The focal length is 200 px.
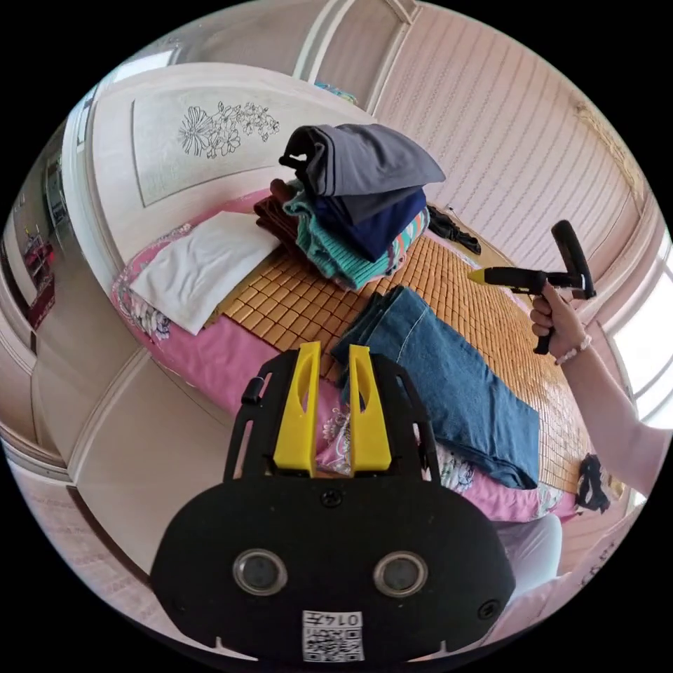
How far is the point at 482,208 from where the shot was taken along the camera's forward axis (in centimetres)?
124.9

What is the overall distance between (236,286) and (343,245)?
0.219m

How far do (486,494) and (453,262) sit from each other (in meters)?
0.872

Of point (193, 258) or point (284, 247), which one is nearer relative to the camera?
point (193, 258)

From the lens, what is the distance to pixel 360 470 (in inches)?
2.39

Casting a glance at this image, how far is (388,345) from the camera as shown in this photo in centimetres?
31.9

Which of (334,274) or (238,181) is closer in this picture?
(334,274)

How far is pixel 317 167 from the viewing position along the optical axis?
8.48 inches

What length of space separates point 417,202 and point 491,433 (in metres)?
0.523

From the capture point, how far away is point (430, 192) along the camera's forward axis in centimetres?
139.0

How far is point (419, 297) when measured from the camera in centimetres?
38.8

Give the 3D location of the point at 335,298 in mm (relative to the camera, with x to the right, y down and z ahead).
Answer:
(-10, -94, 417)

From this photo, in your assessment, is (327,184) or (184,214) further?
(184,214)

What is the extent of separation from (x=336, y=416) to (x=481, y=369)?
34.7cm

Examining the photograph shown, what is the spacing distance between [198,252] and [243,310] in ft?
0.640

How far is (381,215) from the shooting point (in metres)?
0.326

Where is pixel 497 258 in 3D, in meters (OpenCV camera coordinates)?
(1.226, -0.657, 1.163)

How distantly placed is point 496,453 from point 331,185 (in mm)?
573

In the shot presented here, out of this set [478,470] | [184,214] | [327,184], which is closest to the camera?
[327,184]

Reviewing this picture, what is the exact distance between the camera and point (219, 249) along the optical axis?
36.1 cm

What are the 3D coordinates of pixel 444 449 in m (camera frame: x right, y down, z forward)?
(0.202, 0.205, 0.318)

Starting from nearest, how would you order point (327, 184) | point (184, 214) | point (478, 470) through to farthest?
1. point (327, 184)
2. point (478, 470)
3. point (184, 214)

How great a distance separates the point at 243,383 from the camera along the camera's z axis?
28.5cm
